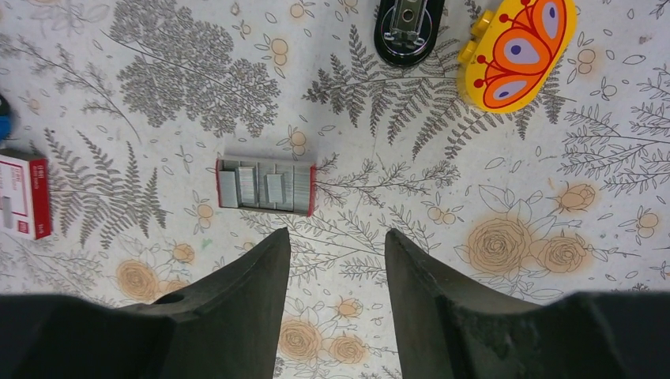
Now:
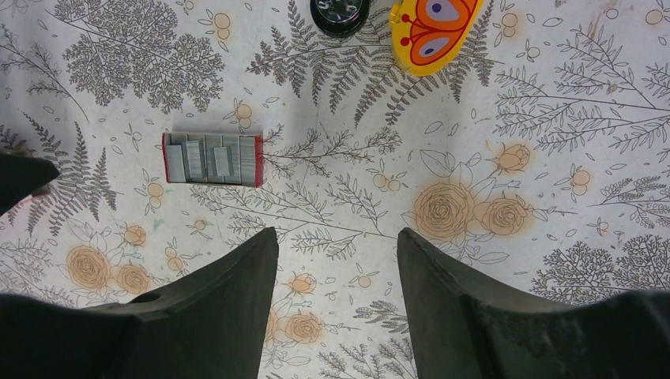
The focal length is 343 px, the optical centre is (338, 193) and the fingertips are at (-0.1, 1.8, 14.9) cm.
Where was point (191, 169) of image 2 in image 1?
[243, 194]
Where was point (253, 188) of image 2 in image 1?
[305, 215]
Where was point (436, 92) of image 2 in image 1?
[500, 128]
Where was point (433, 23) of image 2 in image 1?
[511, 65]
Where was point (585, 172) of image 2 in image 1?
[654, 215]
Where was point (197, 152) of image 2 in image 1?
[250, 179]
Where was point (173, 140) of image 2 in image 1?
[226, 166]
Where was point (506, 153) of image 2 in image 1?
[570, 192]
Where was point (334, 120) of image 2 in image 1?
[391, 151]
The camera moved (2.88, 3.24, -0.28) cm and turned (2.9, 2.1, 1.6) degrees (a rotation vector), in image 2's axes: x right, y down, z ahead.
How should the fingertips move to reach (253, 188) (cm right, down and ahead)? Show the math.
In image 1: (305, 215)
Lens distortion: small
With the camera's turn undone = (305, 215) rotated by (-2.9, -2.1, -1.6) degrees = (293, 234)
Parallax in y = 234 - 188 = 46 px
Pixels from centre = 234 - 193 = 41 px
Depth = (focal length · move down - pixels from centre · move ahead) / parallax = (343 · 3.24 - 41 · (-0.28)) / 46 = (1111.32 - (-11.48)) / 46 = 1122.8 / 46 = 24.4 cm
Right of the camera = (x - centre x) · depth / focal length = (253 - 338) · 24.4 / 343 = -6.0 cm
Down from the camera = (y - centre y) · depth / focal length = (188 - 193) · 24.4 / 343 = -0.4 cm
Offset = (right, down, depth) - fingertips = (-6.0, -0.4, 24.4) - (-0.1, 1.8, 14.9) = (-5.9, -2.2, 9.5) cm
Between the fingers? no
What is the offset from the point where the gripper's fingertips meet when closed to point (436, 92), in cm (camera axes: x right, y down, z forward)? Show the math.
In image 1: (500, 128)
Lens distortion: small
With the camera's turn undone = (500, 128) rotated by (-2.9, -2.1, -1.6) degrees = (482, 143)
Parallax in y = 143 - 92 = 51 px
Pixels from centre = 143 - 193 = -50 px
Depth = (focal length · move down - pixels from centre · move ahead) / parallax = (343 · 3.24 - (-50) · (-0.28)) / 51 = (1111.32 - 14) / 51 = 1097.32 / 51 = 21.5 cm
Right of the camera = (x - centre x) · depth / focal length = (436 - 338) · 21.5 / 343 = 6.1 cm
Down from the camera = (y - centre y) · depth / focal length = (92 - 193) · 21.5 / 343 = -6.3 cm
Offset = (right, down, depth) - fingertips = (6.1, -6.3, 21.5) - (-0.1, 1.8, 14.9) = (6.2, -8.1, 6.6) cm
Between the fingers? no
